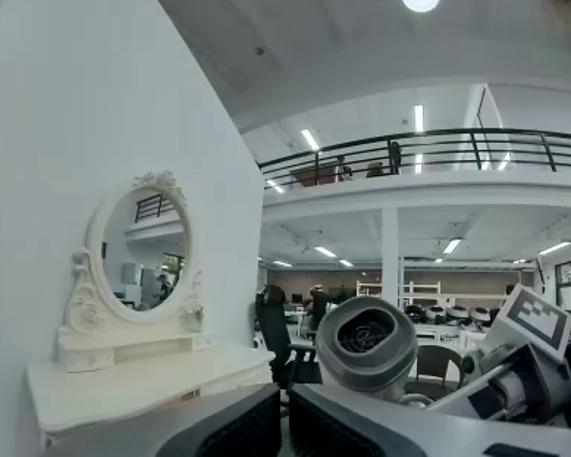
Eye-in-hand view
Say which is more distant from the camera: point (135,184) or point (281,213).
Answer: point (281,213)
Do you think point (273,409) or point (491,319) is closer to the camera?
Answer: point (273,409)
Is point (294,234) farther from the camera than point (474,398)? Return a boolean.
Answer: true
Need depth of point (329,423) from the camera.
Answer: 6.1 centimetres
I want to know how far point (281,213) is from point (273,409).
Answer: 398.1 centimetres
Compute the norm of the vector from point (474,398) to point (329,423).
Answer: 12.0 centimetres
